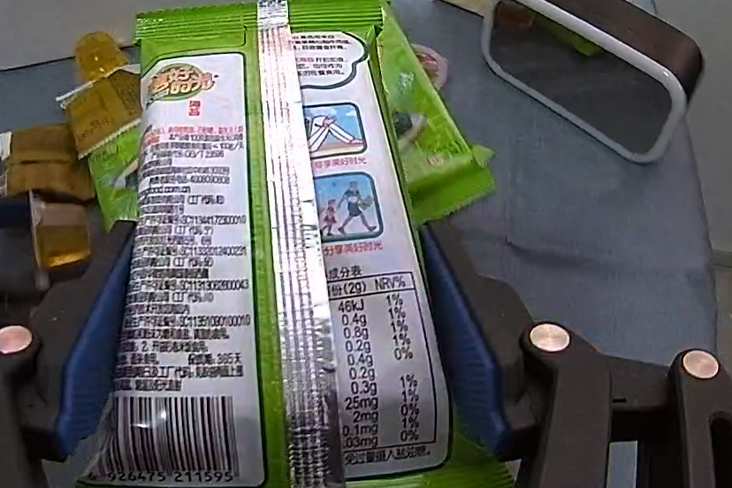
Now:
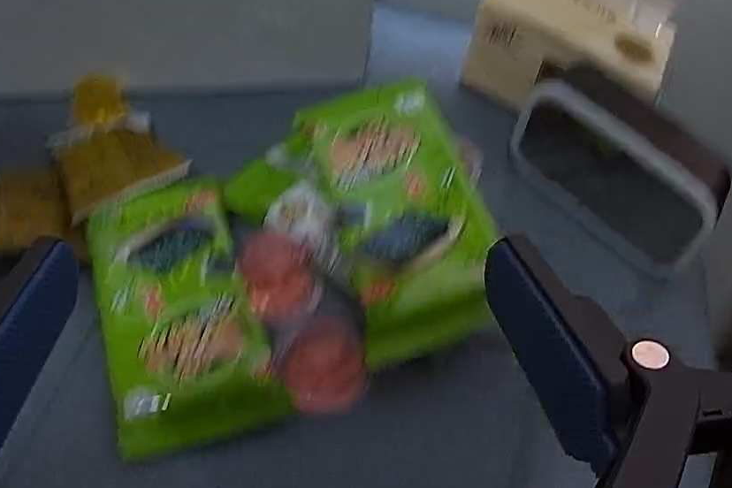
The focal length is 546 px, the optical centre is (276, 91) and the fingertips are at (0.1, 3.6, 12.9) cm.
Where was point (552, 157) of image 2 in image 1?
[528, 59]
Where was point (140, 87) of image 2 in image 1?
[132, 38]
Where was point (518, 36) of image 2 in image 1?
out of view
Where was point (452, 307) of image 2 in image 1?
[417, 196]
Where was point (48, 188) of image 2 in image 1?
[57, 137]
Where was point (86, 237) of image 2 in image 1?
[90, 173]
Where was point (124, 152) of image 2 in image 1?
[118, 96]
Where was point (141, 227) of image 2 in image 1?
[133, 155]
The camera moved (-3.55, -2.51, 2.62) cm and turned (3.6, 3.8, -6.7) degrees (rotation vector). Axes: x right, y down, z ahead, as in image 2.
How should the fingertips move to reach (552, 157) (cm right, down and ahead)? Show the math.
Same point in image 1: (528, 59)
Lens distortion: too large to triangulate
Estimated depth ≈ 29.7 cm
Right of the camera ≈ 16.6 cm
Down from the camera ≈ 4.0 cm
From the fingertips = (right, down, depth) − fingertips = (16.6, 4.0, 29.7) − (0.1, 3.6, 12.9) = (16.5, 0.4, 16.8) cm
Would the fingertips close on that exact spot? no
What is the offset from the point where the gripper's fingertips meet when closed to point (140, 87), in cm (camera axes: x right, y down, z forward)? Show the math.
Same point in image 1: (132, 38)
Lens distortion: small
With the camera's turn undone = (132, 38) rotated by (-3.6, -3.8, 6.7) degrees = (99, 53)
Parallax in x = 99 − 140 = -41 px
Pixels from centre = 99 − 276 = -177 px
Depth = (focal length × move right − pixels from centre × move ahead) / parallax = (546 × (-3.55) − (-177) × 2.62) / (-41) = (-1938.3 − (-463.74)) / (-41) = -1474.56 / (-41) = 36.0 cm
Right of the camera ≈ -9.2 cm
Down from the camera ≈ -0.3 cm
From the fingertips = (right, down, depth) − fingertips = (-9.2, -0.3, 36.0) − (0.1, 3.6, 12.9) = (-9.3, -3.9, 23.1) cm
Would the fingertips close on that exact spot? no
